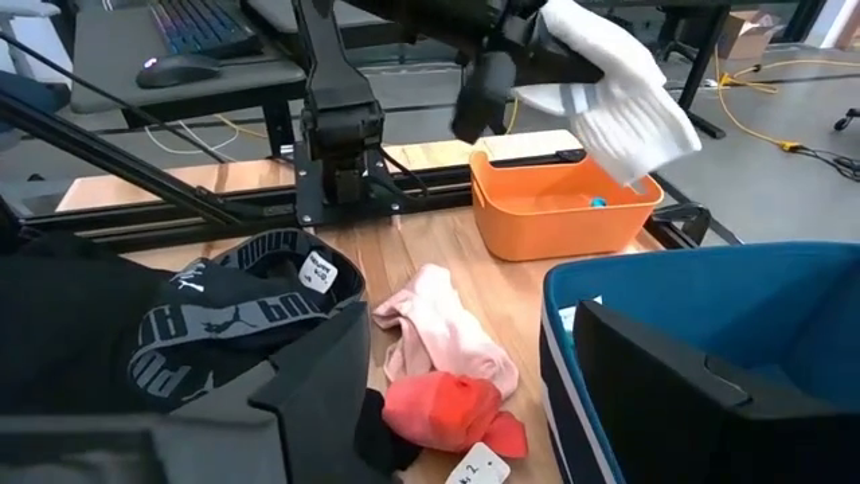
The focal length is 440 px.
**Question:** Would you say the white cloth located at column 632, row 127 or the paper tag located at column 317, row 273 is farther from the gripper's fingertips?
**Answer:** the paper tag

**Question:** What's the sideways direction that gets the gripper clear of the orange bin located at column 539, row 221?
**Answer:** left

**Question:** Quick one: in the image, is the white cloth located at column 632, row 127 down or up from the orange bin located at column 539, row 221?
**Answer:** up

**Question:** So if the arm pushes the gripper 0.21 m forward, do the fingertips end up past the orange bin located at column 539, row 221 or not? Write 1 for yes and 0 for no.
**Answer:** 0

